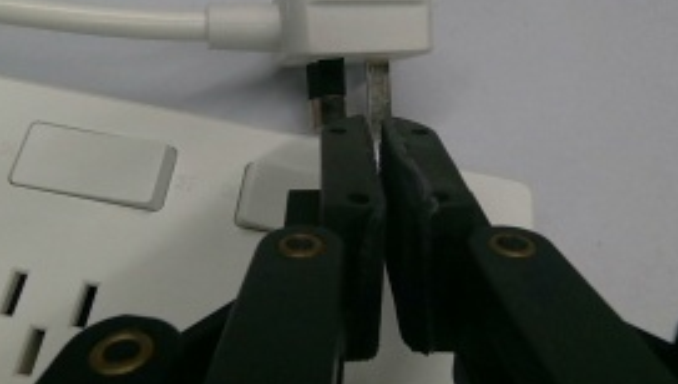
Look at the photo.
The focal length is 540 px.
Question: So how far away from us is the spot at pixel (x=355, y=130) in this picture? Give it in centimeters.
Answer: It's 10 centimeters away.

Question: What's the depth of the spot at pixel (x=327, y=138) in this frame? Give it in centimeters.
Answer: The camera is 10 centimeters from the spot at pixel (x=327, y=138).

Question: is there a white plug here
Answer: yes

